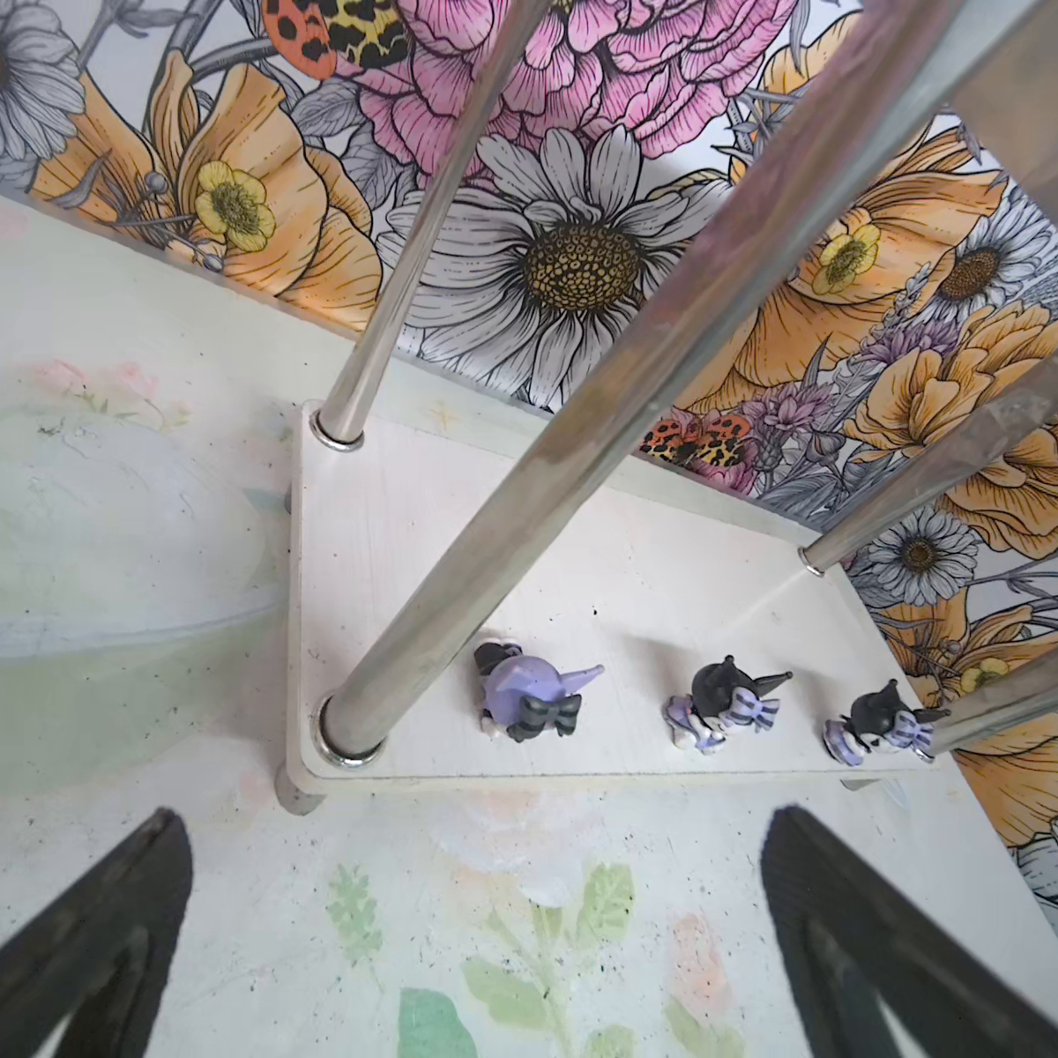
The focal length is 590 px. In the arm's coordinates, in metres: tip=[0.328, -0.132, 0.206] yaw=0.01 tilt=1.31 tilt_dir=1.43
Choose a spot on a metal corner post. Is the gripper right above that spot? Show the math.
Metal corner post: pixel (341, 416)
Where the gripper would land: (200, 1034)
Offset right in the image: about -0.022 m (as if seen from straight overhead; perspective puts the point's pixel right of the landing spot)
Offset up in the image: about 0.229 m
Image right, in the arm's axes = (cos(yaw), sin(yaw)) = (cos(0.01), sin(0.01)) = (1.000, 0.010)
Image up, in the arm's axes = (-sin(yaw), cos(yaw)) = (-0.010, 1.000)
Move = offset right * image right + offset up * image up = -0.022 * (1.000, 0.010) + 0.229 * (-0.010, 1.000) = (-0.024, 0.229) m
New position = tip + move = (0.328, -0.132) + (-0.024, 0.229) = (0.304, 0.097) m
Distance to move = sqrt((-0.024)^2 + 0.229^2) = 0.230 m
Lined up (within 0.02 m)? 0.230 >= 0.02, so no
